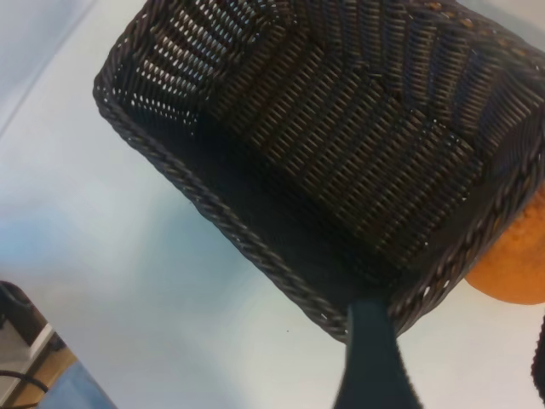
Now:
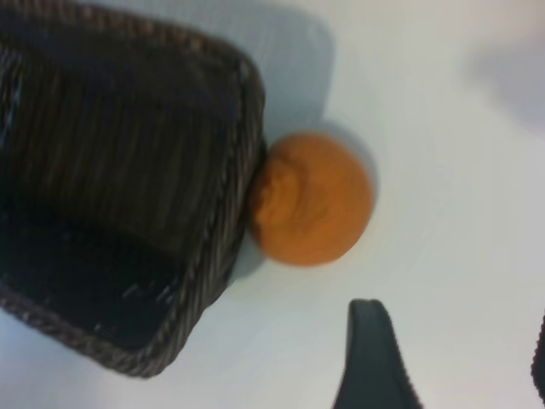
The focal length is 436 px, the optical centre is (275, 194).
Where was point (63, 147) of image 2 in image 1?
[275, 100]
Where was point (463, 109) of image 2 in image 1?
out of view
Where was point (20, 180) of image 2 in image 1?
[225, 115]
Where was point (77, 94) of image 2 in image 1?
[309, 57]
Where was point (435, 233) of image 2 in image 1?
out of view
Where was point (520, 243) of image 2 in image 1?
out of view
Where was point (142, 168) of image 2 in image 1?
[347, 145]
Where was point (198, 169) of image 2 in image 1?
[405, 165]
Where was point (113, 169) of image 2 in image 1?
[318, 136]
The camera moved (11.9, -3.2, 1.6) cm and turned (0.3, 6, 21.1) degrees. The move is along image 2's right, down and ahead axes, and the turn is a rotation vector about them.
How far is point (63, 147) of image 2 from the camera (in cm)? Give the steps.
Match in image 1: (275, 100)
Lens distortion: small
Corrected for the turn = (275, 100) rotated by (-0.3, -6, -21.1) degrees = (196, 116)
Disparity in x = 196 - 63 = 133 px
Pixels from centre = 196 - 275 = -79 px
Depth = (focal length * move right - pixels from centre * move ahead) / disparity = (436 * 11.9 - (-79) * 1.6) / 133 = (5188.4 - (-126.4)) / 133 = 5314.8 / 133 = 40.0 cm
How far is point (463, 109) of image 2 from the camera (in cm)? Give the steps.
Match in image 1: out of view, so can't triangulate
Depth by eye ≈ 30.8 cm
